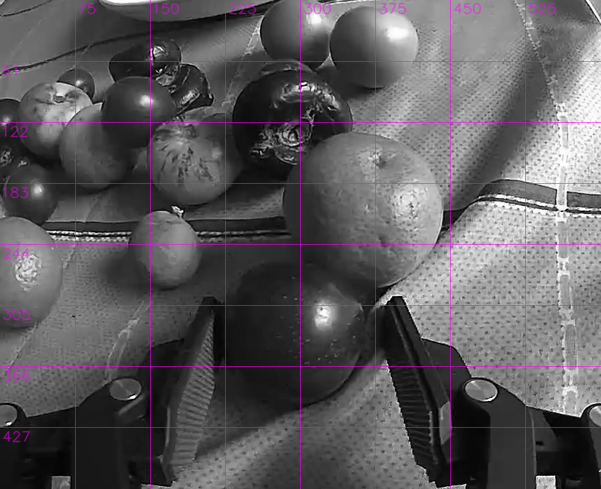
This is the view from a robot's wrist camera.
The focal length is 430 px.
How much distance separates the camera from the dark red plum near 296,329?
10.3 centimetres
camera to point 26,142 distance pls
19.6 centimetres
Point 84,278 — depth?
17.1 centimetres
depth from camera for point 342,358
10.5 centimetres
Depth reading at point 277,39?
18.7 centimetres
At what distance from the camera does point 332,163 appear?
11.7 centimetres
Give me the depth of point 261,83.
14.2 centimetres
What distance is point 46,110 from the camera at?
19.2 centimetres
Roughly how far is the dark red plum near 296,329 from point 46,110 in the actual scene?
18.4 centimetres
